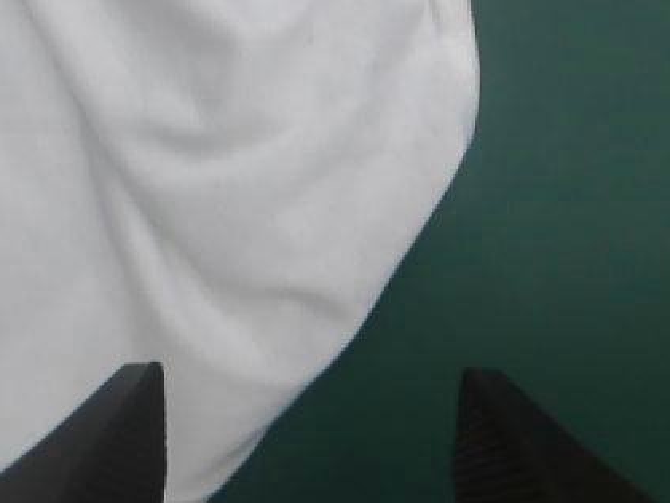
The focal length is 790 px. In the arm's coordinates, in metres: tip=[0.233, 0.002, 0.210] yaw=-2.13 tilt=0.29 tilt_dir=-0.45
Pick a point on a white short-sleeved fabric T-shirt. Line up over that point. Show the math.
White short-sleeved fabric T-shirt: pixel (123, 115)
Spot straight below the gripper: (318, 286)
Offset right in the image ≈ -0.063 m
Offset up in the image ≈ 0.053 m
Image right, in the arm's axes = (cos(yaw), sin(yaw)) = (cos(-2.13), sin(-2.13)) = (-0.531, -0.848)
Image up, in the arm's axes = (-sin(yaw), cos(yaw)) = (0.848, -0.531)
Move = offset right × image right + offset up × image up = -0.063 × (-0.531, -0.848) + 0.053 × (0.848, -0.531) = (0.078, 0.025) m
Target = tip + move = (0.233, 0.002) + (0.078, 0.025) = (0.311, 0.027) m
Distance to move = √(0.078² + 0.025²) = 0.082 m
Already lined up (within 0.02 m)? 0.082 ≥ 0.02, so no
